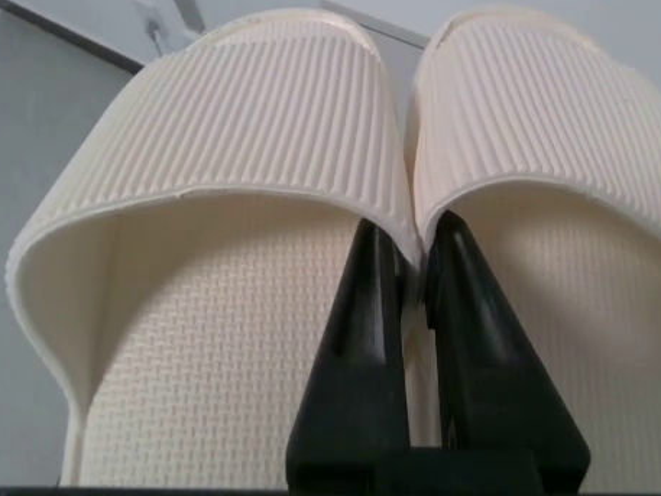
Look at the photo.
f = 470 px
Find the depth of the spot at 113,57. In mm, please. 1549
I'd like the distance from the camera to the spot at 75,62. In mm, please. 1607
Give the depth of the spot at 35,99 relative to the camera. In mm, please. 1574
